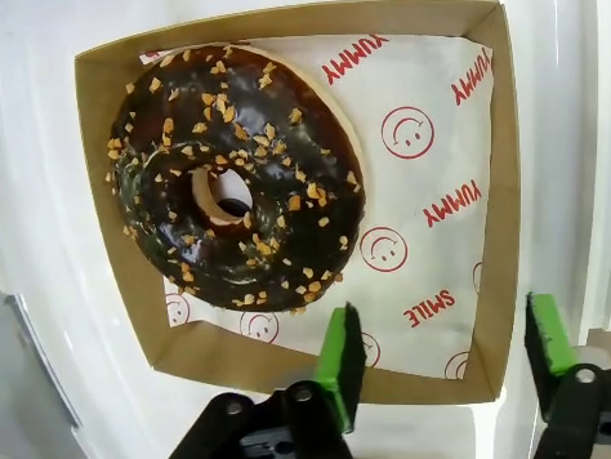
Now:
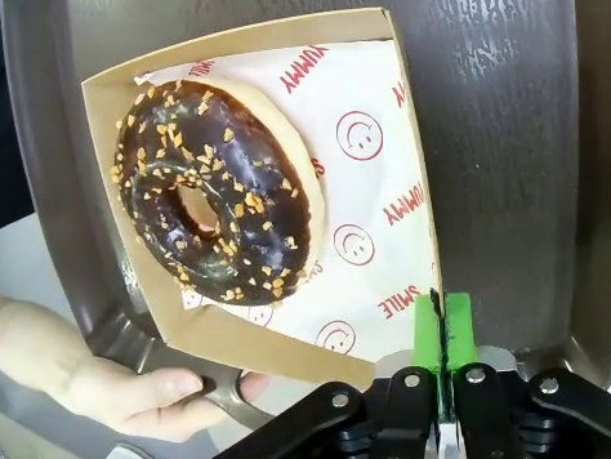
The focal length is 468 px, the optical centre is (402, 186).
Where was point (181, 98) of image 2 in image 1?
moved
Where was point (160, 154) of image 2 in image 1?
moved
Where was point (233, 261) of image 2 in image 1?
moved
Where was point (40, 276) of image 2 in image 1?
out of view
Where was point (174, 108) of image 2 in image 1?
moved
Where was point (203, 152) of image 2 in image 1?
moved
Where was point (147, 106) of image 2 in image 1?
moved
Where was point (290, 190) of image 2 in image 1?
moved
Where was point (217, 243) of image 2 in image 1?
moved
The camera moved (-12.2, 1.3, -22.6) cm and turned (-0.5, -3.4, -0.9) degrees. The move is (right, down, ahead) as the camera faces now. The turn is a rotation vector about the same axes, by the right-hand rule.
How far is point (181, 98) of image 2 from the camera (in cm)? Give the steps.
Match in image 1: it moved, so can't triangulate
Estimated depth ≈ 14.9 cm
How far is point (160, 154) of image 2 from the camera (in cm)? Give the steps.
Match in image 1: it moved, so can't triangulate
Estimated depth ≈ 15.5 cm
